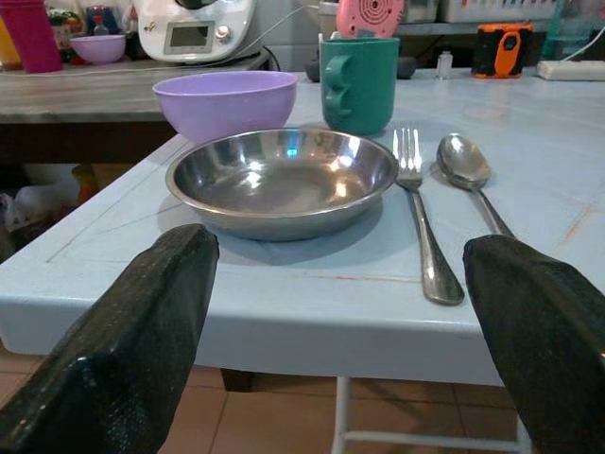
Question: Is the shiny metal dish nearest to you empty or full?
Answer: It's empty.

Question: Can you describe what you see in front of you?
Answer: A metal dish, a fork, a spoon, a purple bowl and a green mug sit on a pale table, with assorted household items behind them and two dark gripper fingers in the foreground.

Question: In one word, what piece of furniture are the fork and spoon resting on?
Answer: Table

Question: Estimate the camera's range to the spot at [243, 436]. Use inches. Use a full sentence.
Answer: Measured from the camera, the spot at [243, 436] is 33.5 inches away.

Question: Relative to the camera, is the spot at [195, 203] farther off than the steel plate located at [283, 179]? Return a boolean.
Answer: False

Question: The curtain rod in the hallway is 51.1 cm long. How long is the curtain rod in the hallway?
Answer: 51.1 cm

